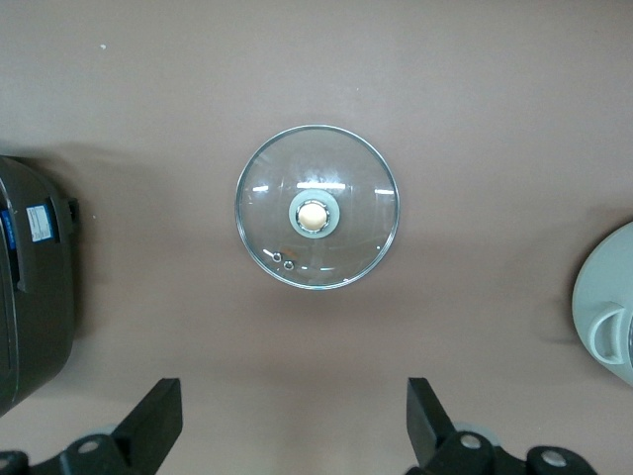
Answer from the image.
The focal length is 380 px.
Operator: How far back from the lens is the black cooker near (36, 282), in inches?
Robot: It's roughly 19.4 in from the lens.
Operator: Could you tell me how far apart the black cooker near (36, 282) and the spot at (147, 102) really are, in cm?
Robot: My estimate is 28.4 cm.
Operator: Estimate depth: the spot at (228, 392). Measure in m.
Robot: Depth: 0.630 m.
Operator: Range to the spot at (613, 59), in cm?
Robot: Its depth is about 49.3 cm.
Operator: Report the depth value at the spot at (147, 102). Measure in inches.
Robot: Roughly 21.4 in.
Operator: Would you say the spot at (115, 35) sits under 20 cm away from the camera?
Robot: No
